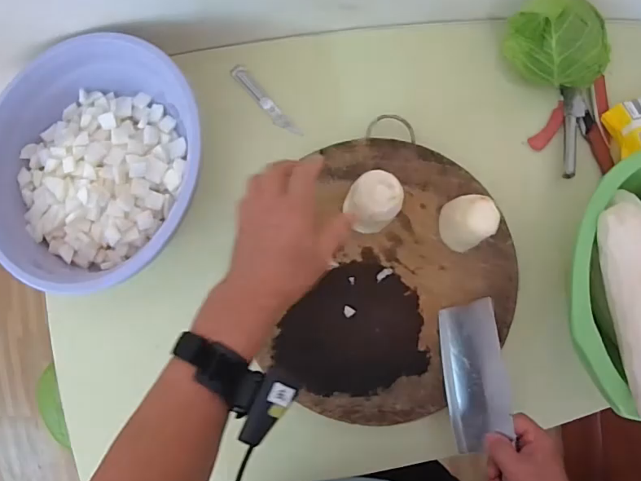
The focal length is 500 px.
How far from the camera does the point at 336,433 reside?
0.69m

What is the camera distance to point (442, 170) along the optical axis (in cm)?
58.7

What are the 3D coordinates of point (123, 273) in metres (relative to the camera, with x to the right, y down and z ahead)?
(-0.217, 0.038, 0.522)

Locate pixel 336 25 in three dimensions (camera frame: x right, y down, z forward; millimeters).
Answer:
(15, -248, 545)

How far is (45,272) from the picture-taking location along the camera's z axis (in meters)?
0.54

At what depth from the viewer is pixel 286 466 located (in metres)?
0.71

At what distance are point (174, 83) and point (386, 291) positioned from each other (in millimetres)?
337

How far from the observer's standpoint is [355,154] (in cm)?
58.2

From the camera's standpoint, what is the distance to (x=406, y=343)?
22.15 inches

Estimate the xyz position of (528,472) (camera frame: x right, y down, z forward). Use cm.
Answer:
(20.0, 23.6, 43.2)

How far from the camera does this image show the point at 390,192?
1.626ft

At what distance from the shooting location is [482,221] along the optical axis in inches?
19.47

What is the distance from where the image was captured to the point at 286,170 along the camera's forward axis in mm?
437

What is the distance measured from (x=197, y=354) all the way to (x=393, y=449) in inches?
16.61
